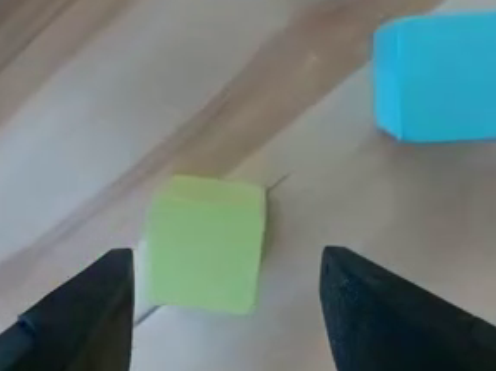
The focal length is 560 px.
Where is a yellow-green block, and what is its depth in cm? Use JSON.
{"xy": [204, 225], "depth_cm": 14.4}
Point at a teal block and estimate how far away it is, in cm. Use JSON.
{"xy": [453, 64], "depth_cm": 12.8}
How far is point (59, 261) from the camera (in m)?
0.183
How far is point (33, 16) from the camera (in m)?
0.168
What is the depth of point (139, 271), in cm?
17.9
